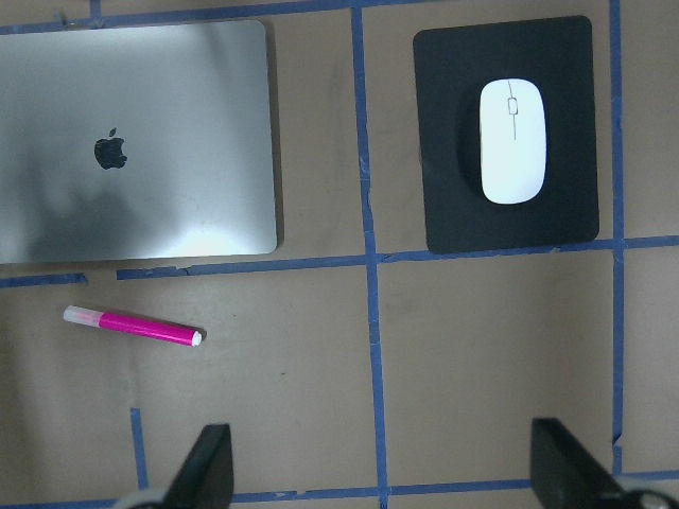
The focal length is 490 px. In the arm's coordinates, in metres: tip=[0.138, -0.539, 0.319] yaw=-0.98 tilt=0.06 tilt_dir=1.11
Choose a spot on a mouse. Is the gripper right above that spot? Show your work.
Mouse: pixel (512, 129)
Where the gripper would land: (364, 298)
Offset right in the picture: about 0.135 m
Offset up in the picture: about 0.155 m
Picture right, in the arm's axes = (cos(yaw), sin(yaw)) = (cos(-0.98), sin(-0.98)) = (0.557, -0.830)
Picture up, in the arm's axes = (-sin(yaw), cos(yaw)) = (0.830, 0.557)
Move = offset right * picture right + offset up * picture up = 0.135 * (0.557, -0.830) + 0.155 * (0.830, 0.557) = (0.204, -0.026) m
Target = tip + move = (0.138, -0.539) + (0.204, -0.026) = (0.342, -0.565) m
Length of the move = sqrt(0.204^2 + (-0.026)^2) = 0.206 m
Lined up (within 0.02 m)? 0.206 >= 0.02, so no
